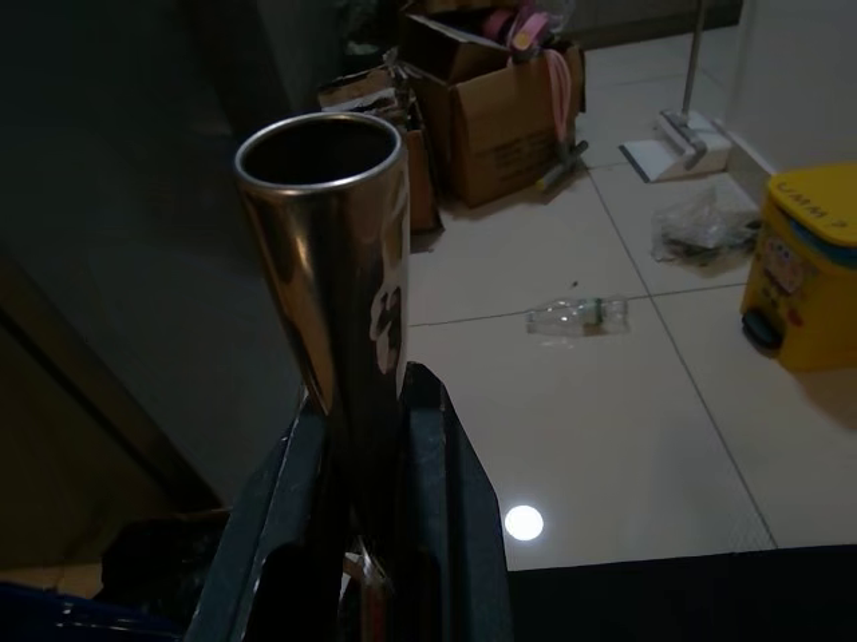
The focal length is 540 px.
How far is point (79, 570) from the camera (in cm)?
86.3
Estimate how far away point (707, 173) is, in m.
1.369
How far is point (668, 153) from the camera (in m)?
1.434
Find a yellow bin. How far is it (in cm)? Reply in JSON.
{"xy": [810, 262], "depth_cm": 80.2}
